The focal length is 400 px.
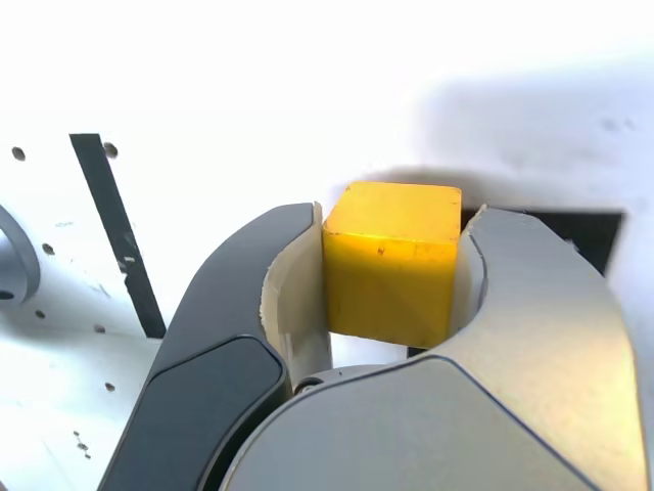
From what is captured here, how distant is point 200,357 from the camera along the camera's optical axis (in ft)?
0.236

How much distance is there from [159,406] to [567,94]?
188 millimetres

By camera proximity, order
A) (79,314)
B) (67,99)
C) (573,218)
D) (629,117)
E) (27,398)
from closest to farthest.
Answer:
(629,117), (573,218), (67,99), (79,314), (27,398)

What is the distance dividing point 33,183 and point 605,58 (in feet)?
1.014

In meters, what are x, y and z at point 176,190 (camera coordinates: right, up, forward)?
(-0.085, 0.032, 0.228)

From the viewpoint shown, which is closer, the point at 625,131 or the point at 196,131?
the point at 625,131

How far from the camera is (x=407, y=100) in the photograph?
18.1 cm

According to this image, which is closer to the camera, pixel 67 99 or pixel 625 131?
pixel 625 131

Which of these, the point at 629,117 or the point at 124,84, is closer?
the point at 629,117

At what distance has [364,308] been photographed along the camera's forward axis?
123mm

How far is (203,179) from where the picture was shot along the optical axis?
0.221m

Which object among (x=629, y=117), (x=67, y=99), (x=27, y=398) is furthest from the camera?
(x=27, y=398)

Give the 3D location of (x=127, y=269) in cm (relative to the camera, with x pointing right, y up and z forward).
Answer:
(-13.2, -1.6, 26.5)

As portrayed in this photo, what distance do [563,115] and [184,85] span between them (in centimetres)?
17.7

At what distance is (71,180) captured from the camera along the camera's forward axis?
0.239 metres

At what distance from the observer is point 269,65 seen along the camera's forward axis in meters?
0.185

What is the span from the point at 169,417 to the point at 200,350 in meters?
0.013

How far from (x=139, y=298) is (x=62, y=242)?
6.2 centimetres

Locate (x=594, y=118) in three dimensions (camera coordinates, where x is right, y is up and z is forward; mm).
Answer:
(116, 55, 169)

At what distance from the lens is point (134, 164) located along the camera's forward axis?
22.5cm

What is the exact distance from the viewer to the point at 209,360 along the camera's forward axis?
71mm

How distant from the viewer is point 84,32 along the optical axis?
0.195 m

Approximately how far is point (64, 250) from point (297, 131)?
18.7cm
